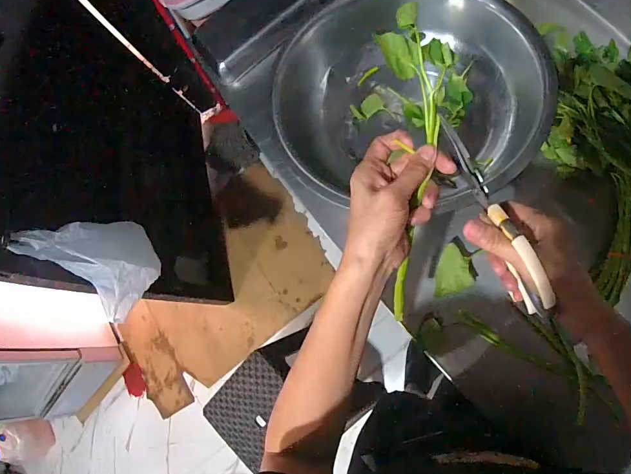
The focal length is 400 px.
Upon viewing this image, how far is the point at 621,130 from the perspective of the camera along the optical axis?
41.6 cm

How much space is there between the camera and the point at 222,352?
1.450m

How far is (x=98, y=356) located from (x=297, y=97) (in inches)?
62.66

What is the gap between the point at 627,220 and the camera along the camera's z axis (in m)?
0.409

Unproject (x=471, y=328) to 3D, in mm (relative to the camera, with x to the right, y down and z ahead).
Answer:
(206, 125, 493)

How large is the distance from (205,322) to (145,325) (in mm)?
291

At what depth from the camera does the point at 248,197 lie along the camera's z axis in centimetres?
151.5

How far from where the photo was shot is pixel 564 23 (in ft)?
1.806

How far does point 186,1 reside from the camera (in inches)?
32.29

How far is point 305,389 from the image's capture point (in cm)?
34.3

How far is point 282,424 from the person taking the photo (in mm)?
348

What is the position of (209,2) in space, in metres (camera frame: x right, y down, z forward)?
(-0.289, -0.534, 0.800)

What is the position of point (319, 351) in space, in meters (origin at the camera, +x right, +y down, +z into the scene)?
(0.001, 0.098, 0.338)

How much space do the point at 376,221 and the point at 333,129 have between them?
0.323 m

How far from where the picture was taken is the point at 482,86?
0.570 m
